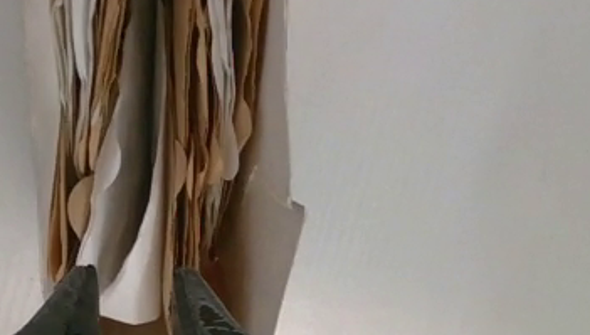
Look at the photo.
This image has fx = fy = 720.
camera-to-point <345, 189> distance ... 0.316 m
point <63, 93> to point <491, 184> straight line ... 0.221 m
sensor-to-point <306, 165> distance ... 0.311 m
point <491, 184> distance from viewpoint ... 0.330 m
